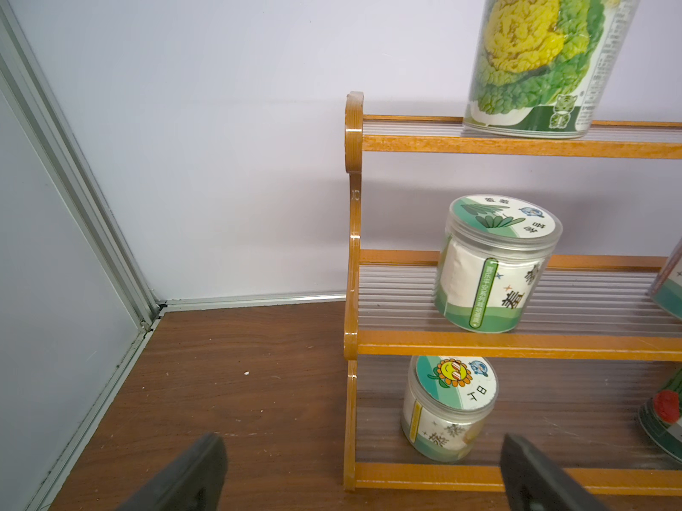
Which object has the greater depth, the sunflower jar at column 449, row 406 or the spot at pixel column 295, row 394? the spot at pixel column 295, row 394
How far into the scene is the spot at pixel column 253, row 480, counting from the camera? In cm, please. ~29cm
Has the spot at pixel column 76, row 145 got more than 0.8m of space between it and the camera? no
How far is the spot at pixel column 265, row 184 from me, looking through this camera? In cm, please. ~45cm
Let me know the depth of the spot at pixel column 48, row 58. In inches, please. ~15in
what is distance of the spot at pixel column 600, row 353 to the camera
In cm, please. ~21cm
